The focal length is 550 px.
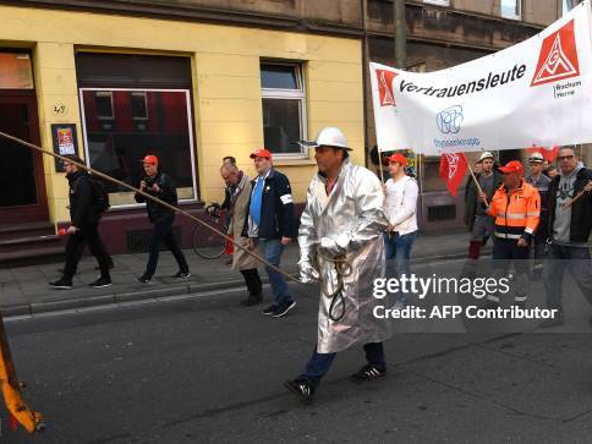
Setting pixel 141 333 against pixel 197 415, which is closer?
pixel 197 415

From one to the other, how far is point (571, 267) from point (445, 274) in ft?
11.6

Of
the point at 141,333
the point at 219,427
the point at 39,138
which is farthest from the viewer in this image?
the point at 39,138

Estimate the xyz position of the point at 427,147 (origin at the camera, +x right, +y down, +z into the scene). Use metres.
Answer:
(1.66, -0.94, 6.96)

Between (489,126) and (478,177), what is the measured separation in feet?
9.87

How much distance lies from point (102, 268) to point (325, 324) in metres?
5.18

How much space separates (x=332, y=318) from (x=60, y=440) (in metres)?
1.97

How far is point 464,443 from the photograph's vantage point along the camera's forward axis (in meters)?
3.38

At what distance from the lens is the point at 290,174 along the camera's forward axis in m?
12.9

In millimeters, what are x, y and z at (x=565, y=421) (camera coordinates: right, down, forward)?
(1778, 1314, 3637)

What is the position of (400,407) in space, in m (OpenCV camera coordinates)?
(0.74, 1.32, 3.92)

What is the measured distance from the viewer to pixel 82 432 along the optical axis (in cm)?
366

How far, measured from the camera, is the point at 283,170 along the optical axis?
1283 centimetres

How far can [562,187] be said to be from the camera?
580cm

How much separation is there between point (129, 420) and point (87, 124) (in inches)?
326

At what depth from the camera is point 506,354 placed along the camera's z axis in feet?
16.5

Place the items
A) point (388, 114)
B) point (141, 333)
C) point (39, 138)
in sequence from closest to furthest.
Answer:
point (141, 333)
point (388, 114)
point (39, 138)

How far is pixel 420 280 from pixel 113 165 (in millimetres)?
6598

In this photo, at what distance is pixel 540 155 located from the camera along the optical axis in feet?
26.8

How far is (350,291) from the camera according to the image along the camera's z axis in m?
3.95

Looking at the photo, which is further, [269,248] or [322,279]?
[269,248]

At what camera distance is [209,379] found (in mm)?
4552

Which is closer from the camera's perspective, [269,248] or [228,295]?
[269,248]
